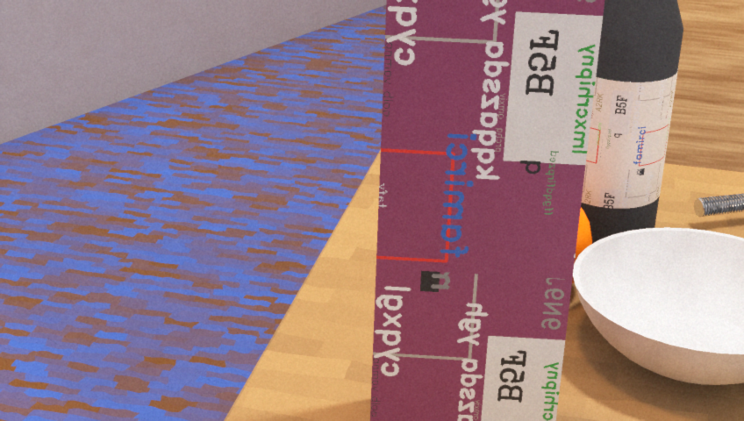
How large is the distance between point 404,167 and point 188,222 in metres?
2.328

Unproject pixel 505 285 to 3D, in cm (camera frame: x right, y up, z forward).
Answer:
(5.2, -2.9, 48.5)

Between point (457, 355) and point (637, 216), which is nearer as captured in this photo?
point (457, 355)

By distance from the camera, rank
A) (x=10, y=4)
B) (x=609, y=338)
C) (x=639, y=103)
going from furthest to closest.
(x=10, y=4) → (x=639, y=103) → (x=609, y=338)

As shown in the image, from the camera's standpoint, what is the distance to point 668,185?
32.90 inches

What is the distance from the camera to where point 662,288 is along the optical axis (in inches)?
26.80

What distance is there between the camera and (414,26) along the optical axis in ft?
1.453

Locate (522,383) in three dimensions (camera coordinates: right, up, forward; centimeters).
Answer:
(6.0, -7.0, 50.4)

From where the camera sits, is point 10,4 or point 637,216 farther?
point 10,4

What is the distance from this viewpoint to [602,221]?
710 millimetres

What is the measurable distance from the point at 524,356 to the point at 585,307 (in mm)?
127

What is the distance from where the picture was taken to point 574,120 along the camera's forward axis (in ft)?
1.491

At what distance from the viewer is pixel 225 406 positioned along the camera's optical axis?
6.984 feet

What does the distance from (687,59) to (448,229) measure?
0.582m

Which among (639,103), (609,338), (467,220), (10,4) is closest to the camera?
(467,220)

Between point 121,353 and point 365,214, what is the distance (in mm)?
1576

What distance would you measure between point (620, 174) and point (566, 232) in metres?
0.234

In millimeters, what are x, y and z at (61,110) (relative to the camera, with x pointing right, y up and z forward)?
(-803, 260, 3249)

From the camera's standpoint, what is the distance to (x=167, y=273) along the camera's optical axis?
8.349 ft

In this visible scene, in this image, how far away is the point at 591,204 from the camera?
0.708 meters

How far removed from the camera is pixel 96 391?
7.074 feet

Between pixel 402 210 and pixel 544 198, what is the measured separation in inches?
2.10

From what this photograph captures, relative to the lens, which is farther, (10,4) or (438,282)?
(10,4)
